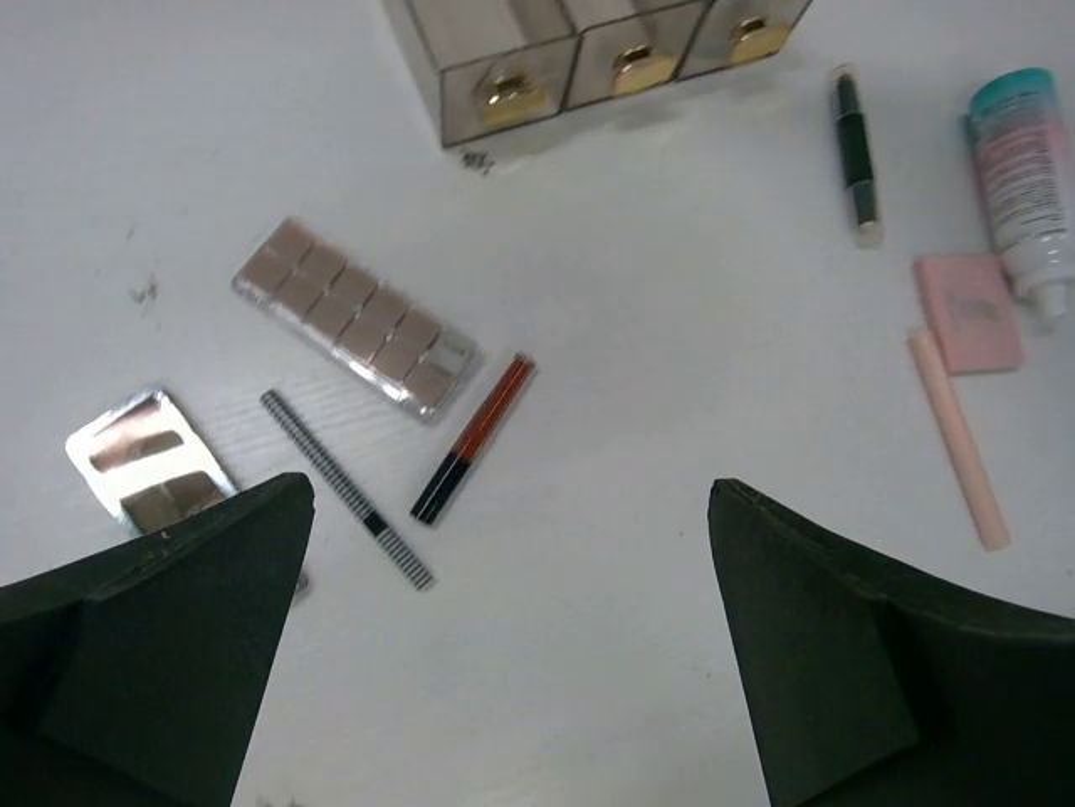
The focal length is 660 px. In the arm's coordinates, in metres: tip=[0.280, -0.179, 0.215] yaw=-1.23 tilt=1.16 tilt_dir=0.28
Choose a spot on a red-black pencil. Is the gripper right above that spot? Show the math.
Red-black pencil: pixel (474, 437)
Going straight down, the gripper lands at: (466, 548)
Gap right in the picture ≈ 0.002 m
Gap up in the picture ≈ 0.056 m
Picture right, in the arm's axes = (cos(yaw), sin(yaw)) = (cos(-1.23), sin(-1.23)) = (0.334, -0.942)
Picture up, in the arm's axes = (-sin(yaw), cos(yaw)) = (0.942, 0.334)
Move = gap right · picture right + gap up · picture up = 0.002 · (0.334, -0.942) + 0.056 · (0.942, 0.334) = (0.053, 0.017) m
Goal = tip + move = (0.280, -0.179) + (0.053, 0.017) = (0.333, -0.162) m
Distance to move = √(0.053² + 0.017²) = 0.056 m
Lined up (within 0.02 m)? 0.056 ≥ 0.02, so no
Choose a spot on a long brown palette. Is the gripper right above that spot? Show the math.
Long brown palette: pixel (356, 318)
Going straight down, the gripper lands at: (466, 548)
Gap right in the picture ≈ -0.062 m
Gap up in the picture ≈ 0.118 m
Picture right, in the arm's axes = (cos(yaw), sin(yaw)) = (cos(-1.23), sin(-1.23)) = (0.334, -0.942)
Picture up, in the arm's axes = (-sin(yaw), cos(yaw)) = (0.942, 0.334)
Move = gap right · picture right + gap up · picture up = -0.062 · (0.334, -0.942) + 0.118 · (0.942, 0.334) = (0.090, 0.098) m
Goal = tip + move = (0.280, -0.179) + (0.090, 0.098) = (0.370, -0.081) m
Distance to move = √(0.090² + 0.098²) = 0.133 m
Lined up (within 0.02 m)? 0.133 ≥ 0.02, so no
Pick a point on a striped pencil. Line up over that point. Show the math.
Striped pencil: pixel (345, 488)
Going straight down, the gripper lands at: (466, 548)
Gap right in the picture ≈ -0.063 m
Gap up in the picture ≈ 0.029 m
Picture right, in the arm's axes = (cos(yaw), sin(yaw)) = (cos(-1.23), sin(-1.23)) = (0.334, -0.942)
Picture up, in the arm's axes = (-sin(yaw), cos(yaw)) = (0.942, 0.334)
Move = gap right · picture right + gap up · picture up = -0.063 · (0.334, -0.942) + 0.029 · (0.942, 0.334) = (0.006, 0.069) m
Goal = tip + move = (0.280, -0.179) + (0.006, 0.069) = (0.286, -0.110) m
Distance to move = √(0.006² + 0.069²) = 0.069 m
Lined up to begin with (within 0.02 m)? 0.069 ≥ 0.02, so no
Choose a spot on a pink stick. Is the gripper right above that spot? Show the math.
Pink stick: pixel (958, 437)
Going straight down, the gripper lands at: (466, 548)
Gap right in the picture ≈ 0.281 m
Gap up in the picture ≈ 0.066 m
Picture right, in the arm's axes = (cos(yaw), sin(yaw)) = (cos(-1.23), sin(-1.23)) = (0.334, -0.942)
Picture up, in the arm's axes = (-sin(yaw), cos(yaw)) = (0.942, 0.334)
Move = gap right · picture right + gap up · picture up = 0.281 · (0.334, -0.942) + 0.066 · (0.942, 0.334) = (0.156, -0.243) m
Goal = tip + move = (0.280, -0.179) + (0.156, -0.243) = (0.436, -0.422) m
Distance to move = √(0.156² + (-0.243)²) = 0.289 m
Lined up (within 0.02 m)? 0.289 ≥ 0.02, so no
